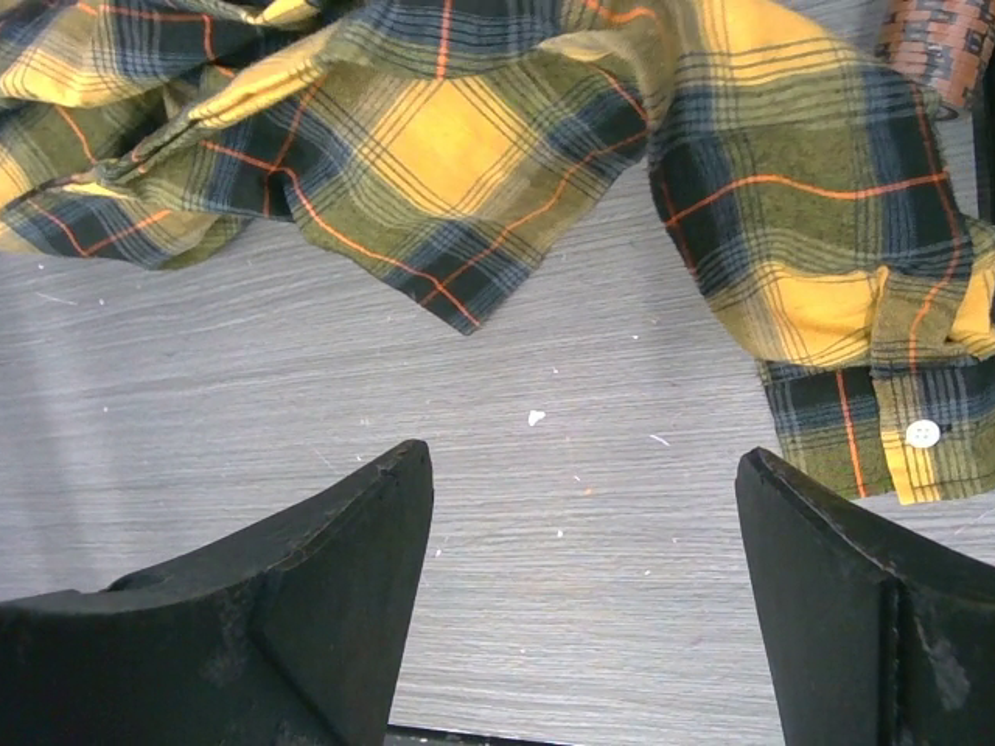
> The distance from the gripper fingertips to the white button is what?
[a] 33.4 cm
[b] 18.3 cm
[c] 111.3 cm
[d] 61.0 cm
b
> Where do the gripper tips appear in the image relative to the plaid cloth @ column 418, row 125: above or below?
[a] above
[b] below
b
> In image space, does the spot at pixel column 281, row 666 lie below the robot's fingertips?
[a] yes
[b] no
a
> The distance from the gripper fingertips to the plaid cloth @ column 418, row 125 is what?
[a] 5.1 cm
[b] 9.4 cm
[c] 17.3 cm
c
